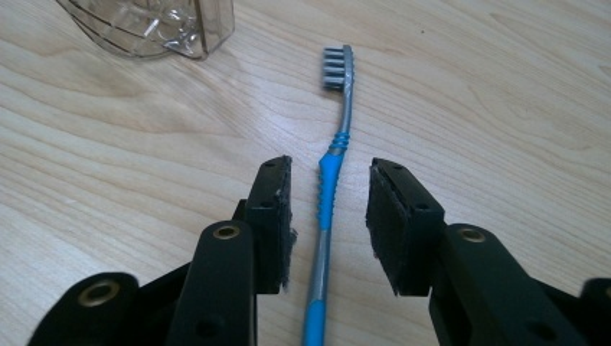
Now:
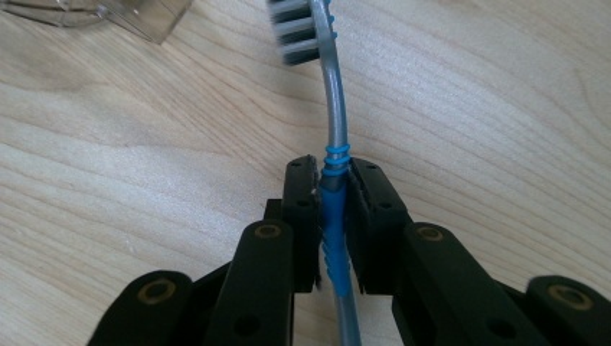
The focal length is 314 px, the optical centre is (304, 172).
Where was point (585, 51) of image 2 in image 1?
[471, 77]
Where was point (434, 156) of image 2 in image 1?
[391, 137]
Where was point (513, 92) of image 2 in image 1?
[435, 99]
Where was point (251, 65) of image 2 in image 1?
[261, 82]
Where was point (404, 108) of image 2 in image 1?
[366, 108]
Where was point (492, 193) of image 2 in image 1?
[436, 162]
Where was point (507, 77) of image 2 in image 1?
[429, 90]
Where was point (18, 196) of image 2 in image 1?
[66, 171]
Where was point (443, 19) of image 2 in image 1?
[383, 59]
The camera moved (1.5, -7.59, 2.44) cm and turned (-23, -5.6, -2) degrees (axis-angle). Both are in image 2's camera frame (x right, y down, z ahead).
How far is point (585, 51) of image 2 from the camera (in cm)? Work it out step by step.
Match in image 1: (471, 77)
Lens distortion: small
Without the rotation = (471, 77) rotated by (23, 5.6, 2) degrees = (570, -95)
Shift in y = -95 − 51 = -146 px
Pixels from centre = -95 − 172 = -267 px
Depth = (focal length × move down − pixels from centre × move ahead) / shift = (314 × (-7.59) − (-267) × 2.44) / (-146) = (-2383.26 − (-651.48)) / (-146) = -1731.78 / (-146) = 11.9 cm
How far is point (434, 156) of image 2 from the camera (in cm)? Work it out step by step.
Match in image 1: (391, 137)
Lens distortion: small
Without the rotation = (391, 137) rotated by (23, 5.6, 2) degrees = (444, -4)
Shift in y = -4 − 156 = -160 px
Pixels from centre = -4 − 172 = -176 px
Depth = (focal length × move down − pixels from centre × move ahead) / shift = (314 × (-7.59) − (-176) × 2.44) / (-160) = (-2383.26 − (-429.44)) / (-160) = -1953.82 / (-160) = 12.2 cm
